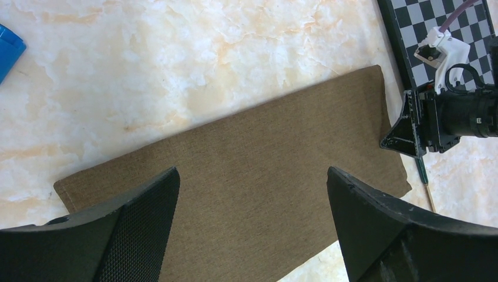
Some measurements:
- How far must I push the gripper forward so the fingertips line up with the blue block at [13, 46]?
- Approximately 13.9 centimeters.
- Identify whether the blue block at [13, 46] is left or right of the gripper in the image.
- Left.
